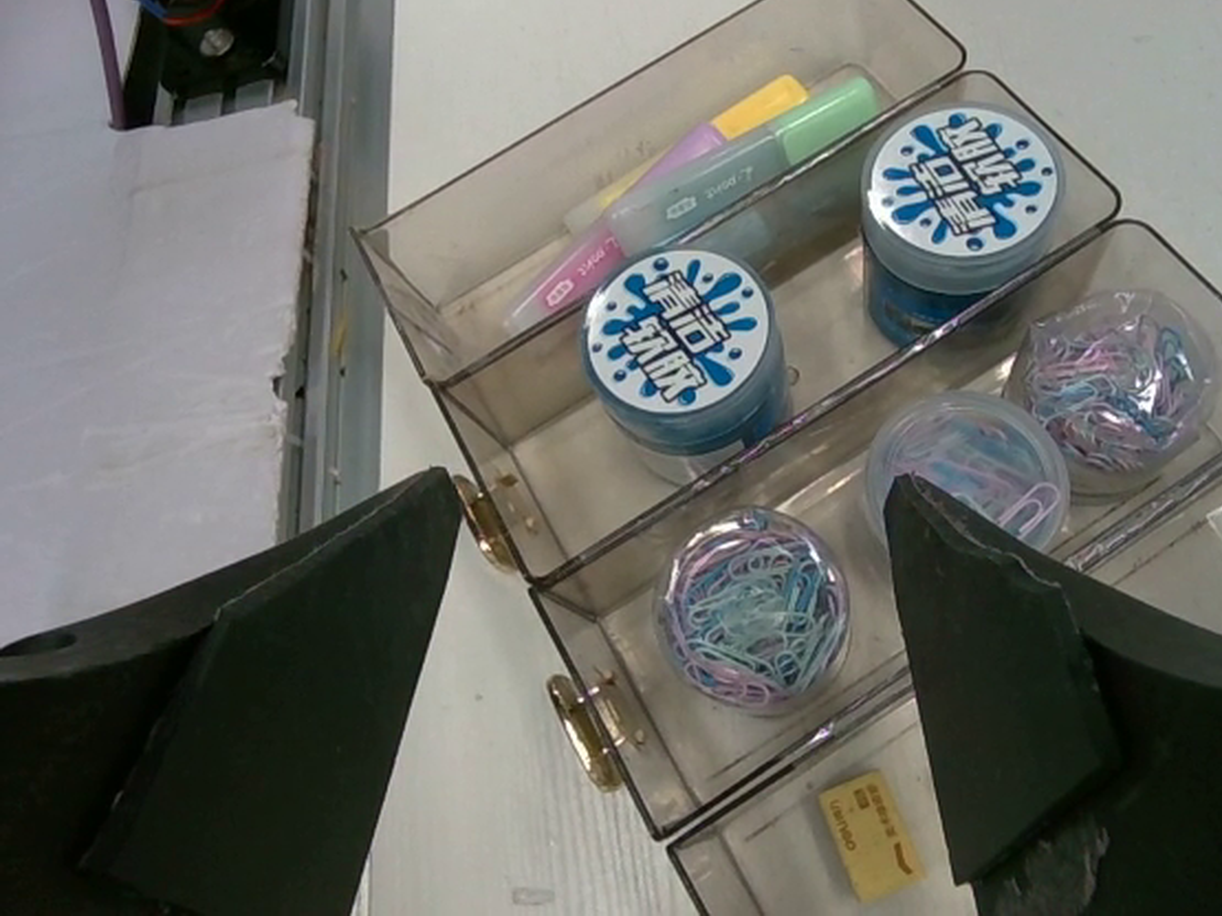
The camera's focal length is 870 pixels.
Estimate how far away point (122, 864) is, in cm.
6.8
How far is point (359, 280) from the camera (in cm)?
40.3
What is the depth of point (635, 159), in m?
0.373
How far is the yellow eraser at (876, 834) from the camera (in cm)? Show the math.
Real span ≈ 2.1 cm
Endpoints: (840, 850), (903, 824)
Span in pixels = √((903 − 840)² + (850 − 824)²) = 68 px
Depth = focal length × real span / span in pixels = 870 × 2.1 / 68 = 26.9 cm
